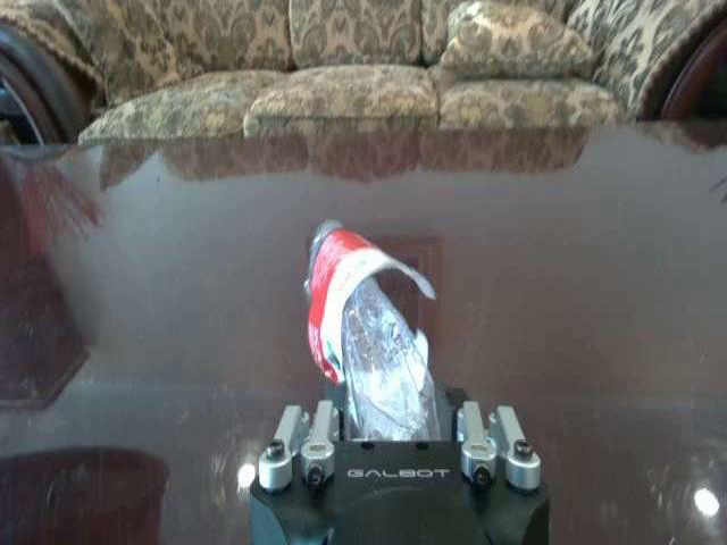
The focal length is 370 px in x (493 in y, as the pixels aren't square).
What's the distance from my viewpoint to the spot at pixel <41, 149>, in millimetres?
Maybe 736mm.
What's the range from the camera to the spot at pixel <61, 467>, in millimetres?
About 235mm from the camera.
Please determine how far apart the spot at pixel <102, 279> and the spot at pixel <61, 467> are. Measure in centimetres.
Best guess: 20.4cm.
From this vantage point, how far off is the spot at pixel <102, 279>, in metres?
0.395m or so.
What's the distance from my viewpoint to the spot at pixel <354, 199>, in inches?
19.7in.
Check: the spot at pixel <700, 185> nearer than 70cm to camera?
yes
